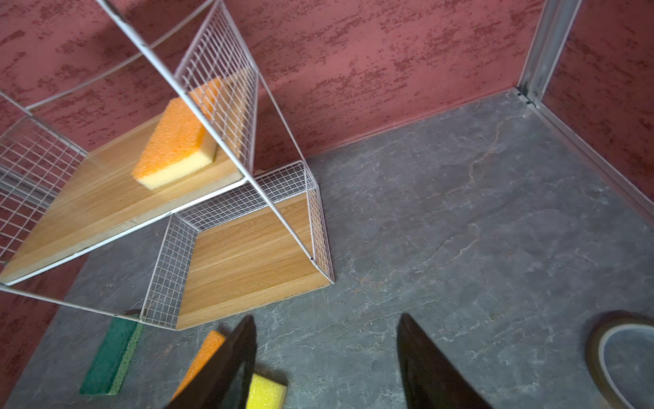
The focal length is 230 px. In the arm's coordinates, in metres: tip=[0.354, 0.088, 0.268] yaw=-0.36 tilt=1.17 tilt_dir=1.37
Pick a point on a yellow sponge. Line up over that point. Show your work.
Yellow sponge: at (269, 394)
Spot straight below the gripper: (393, 373)
Error right in the picture ≈ -0.157 m
Error up in the picture ≈ -0.016 m
Picture right, in the arm's axes = (cos(yaw), sin(yaw)) = (cos(-0.36), sin(-0.36)) = (0.936, -0.352)
Picture up, in the arm's axes = (-sin(yaw), cos(yaw)) = (0.352, 0.936)
Move = error right * picture right + error up * picture up = -0.157 * (0.936, -0.352) + (-0.016) * (0.352, 0.936) = (-0.153, 0.040) m
Goal = tip + move = (0.354, 0.088) + (-0.153, 0.040) = (0.201, 0.128) m
Distance to move = sqrt((-0.153)^2 + 0.040^2) = 0.158 m
Lined up before the move (within 0.02 m)? 0.158 >= 0.02, so no
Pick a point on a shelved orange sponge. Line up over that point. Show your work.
Shelved orange sponge: at (180, 148)
Spot straight below the gripper: (393, 373)
Error right in the picture ≈ -0.116 m
Error up in the picture ≈ 0.133 m
Picture right, in the arm's axes = (cos(yaw), sin(yaw)) = (cos(-0.36), sin(-0.36)) = (0.936, -0.352)
Picture up, in the arm's axes = (-sin(yaw), cos(yaw)) = (0.352, 0.936)
Move = error right * picture right + error up * picture up = -0.116 * (0.936, -0.352) + 0.133 * (0.352, 0.936) = (-0.062, 0.165) m
Goal = tip + move = (0.354, 0.088) + (-0.062, 0.165) = (0.292, 0.253) m
Distance to move = sqrt((-0.062)^2 + 0.165^2) = 0.176 m
Lined up before the move (within 0.02 m)? 0.176 >= 0.02, so no
